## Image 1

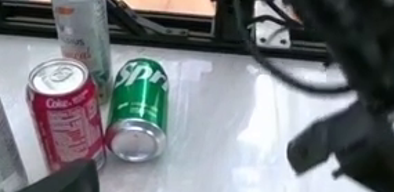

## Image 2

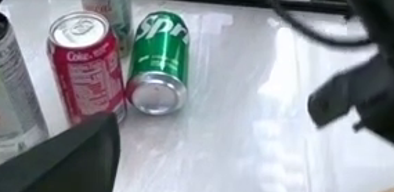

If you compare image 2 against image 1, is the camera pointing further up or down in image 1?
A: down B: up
B
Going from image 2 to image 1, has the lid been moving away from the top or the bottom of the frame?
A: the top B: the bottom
A
